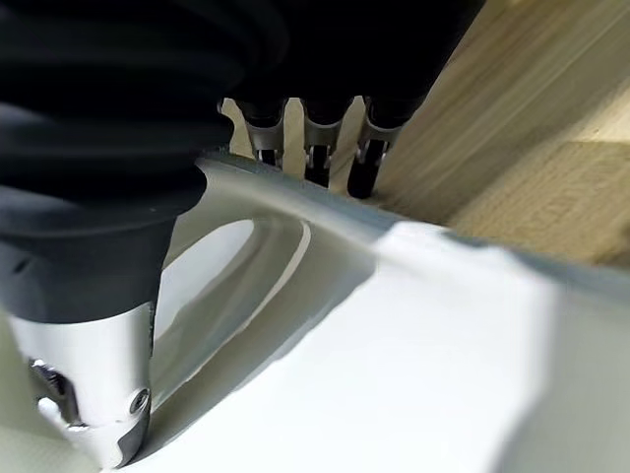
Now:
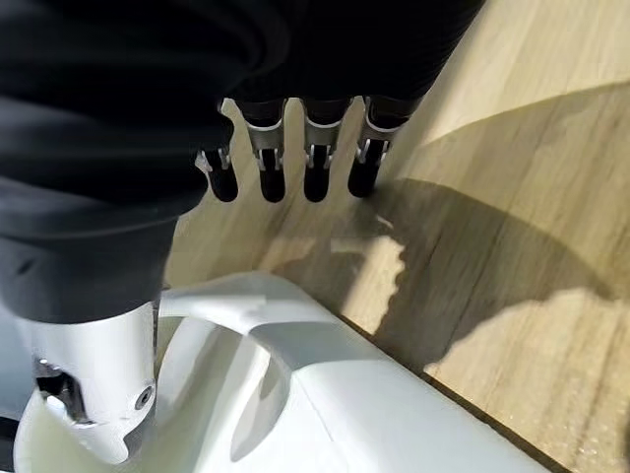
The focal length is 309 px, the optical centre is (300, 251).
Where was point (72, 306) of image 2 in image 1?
on the gripper
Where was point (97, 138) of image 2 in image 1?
on the gripper
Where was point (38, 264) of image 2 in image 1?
on the gripper
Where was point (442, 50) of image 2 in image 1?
on the gripper
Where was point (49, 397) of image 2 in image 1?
on the gripper
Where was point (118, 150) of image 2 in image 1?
on the gripper
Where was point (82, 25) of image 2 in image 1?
on the gripper
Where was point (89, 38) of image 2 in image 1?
on the gripper
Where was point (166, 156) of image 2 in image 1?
on the gripper
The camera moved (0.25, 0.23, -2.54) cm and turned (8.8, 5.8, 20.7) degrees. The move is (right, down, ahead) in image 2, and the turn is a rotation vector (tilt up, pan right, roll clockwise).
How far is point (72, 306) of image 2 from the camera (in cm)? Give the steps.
Match in image 1: it moves with the camera, so can't triangulate
Depth ≈ 6.0 cm
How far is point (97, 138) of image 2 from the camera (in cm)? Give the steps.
Match in image 1: it moves with the camera, so can't triangulate
Depth ≈ 4.5 cm
